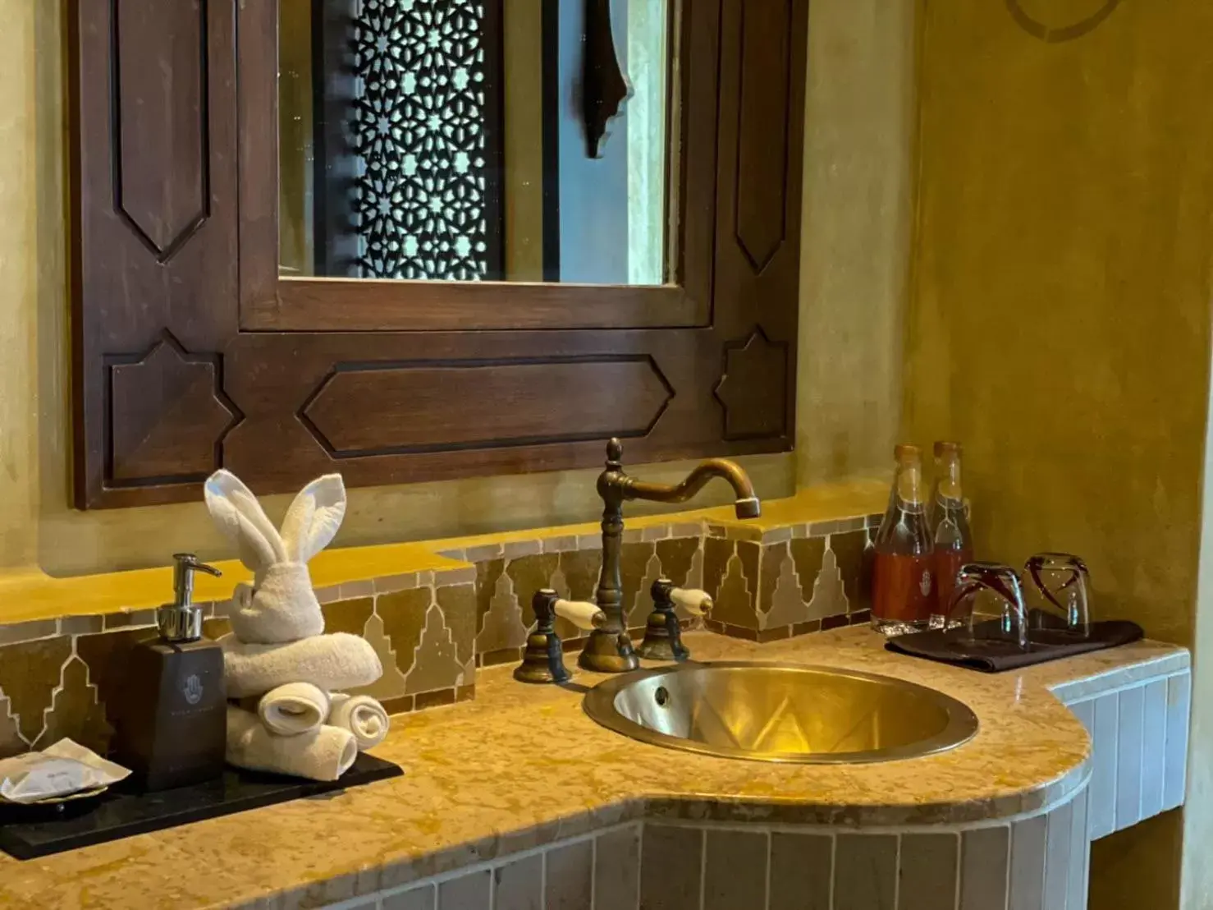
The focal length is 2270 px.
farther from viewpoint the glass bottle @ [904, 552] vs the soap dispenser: glass bottle
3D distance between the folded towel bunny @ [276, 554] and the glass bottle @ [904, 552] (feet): 3.0
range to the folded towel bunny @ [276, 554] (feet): 6.7
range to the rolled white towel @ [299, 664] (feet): 6.7
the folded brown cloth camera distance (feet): 8.4
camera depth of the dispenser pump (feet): 6.6
